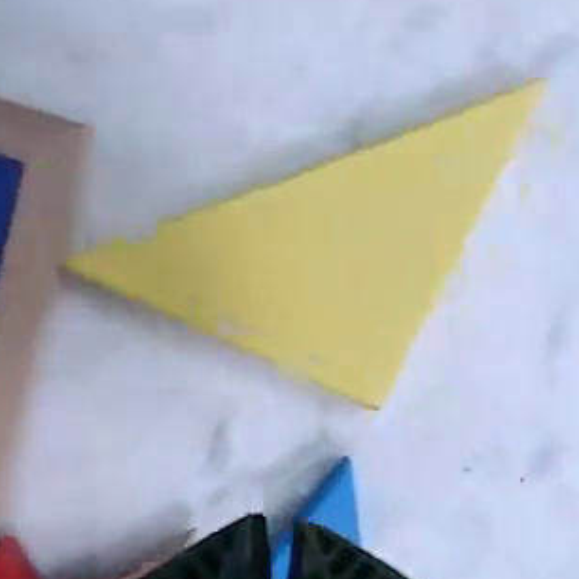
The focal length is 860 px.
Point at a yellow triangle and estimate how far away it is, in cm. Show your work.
Location: (309, 265)
Edge pixels: (303, 170), (388, 395)
Size in the image = √((388 - 303)² + (395 - 170)²) = 241 px
Physical size ≈ 4.7 cm
Depth = focal length × physical size / size in the image = 860 × 4.7 / 241 = 16.8 cm
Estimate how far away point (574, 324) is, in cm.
17.7
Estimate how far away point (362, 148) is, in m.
0.172
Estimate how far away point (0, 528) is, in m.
0.178
